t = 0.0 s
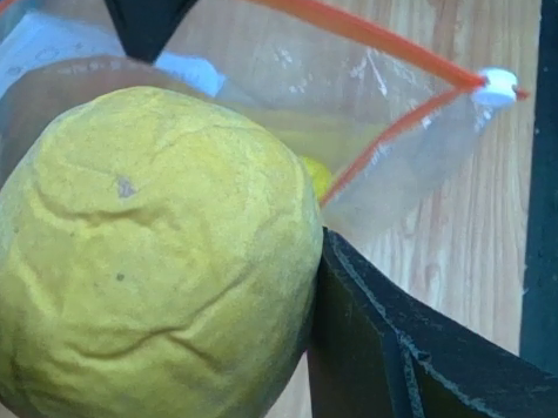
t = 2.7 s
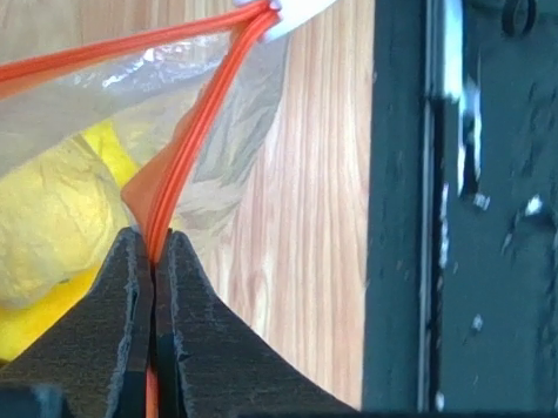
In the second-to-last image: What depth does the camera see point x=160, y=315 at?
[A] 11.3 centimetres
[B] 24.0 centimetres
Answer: [A]
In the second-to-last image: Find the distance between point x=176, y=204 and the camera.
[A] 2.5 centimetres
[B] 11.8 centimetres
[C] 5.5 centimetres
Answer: [B]
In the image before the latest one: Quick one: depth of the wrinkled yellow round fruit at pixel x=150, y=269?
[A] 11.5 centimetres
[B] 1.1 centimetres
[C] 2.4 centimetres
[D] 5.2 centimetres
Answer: [A]
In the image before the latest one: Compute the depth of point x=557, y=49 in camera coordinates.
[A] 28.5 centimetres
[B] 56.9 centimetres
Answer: [B]
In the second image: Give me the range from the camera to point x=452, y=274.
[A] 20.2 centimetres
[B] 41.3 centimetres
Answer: [B]
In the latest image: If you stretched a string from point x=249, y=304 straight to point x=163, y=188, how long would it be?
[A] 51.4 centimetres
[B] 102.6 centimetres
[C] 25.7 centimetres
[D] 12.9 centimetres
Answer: [C]
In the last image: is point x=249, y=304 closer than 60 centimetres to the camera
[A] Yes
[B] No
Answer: [A]
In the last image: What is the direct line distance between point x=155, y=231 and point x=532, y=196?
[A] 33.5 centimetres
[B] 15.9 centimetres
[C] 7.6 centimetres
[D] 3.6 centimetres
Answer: [A]
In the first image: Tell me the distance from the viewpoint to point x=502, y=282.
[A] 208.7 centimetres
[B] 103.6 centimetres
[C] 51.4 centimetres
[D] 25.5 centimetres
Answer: [C]
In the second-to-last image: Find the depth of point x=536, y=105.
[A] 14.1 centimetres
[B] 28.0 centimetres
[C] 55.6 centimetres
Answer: [C]
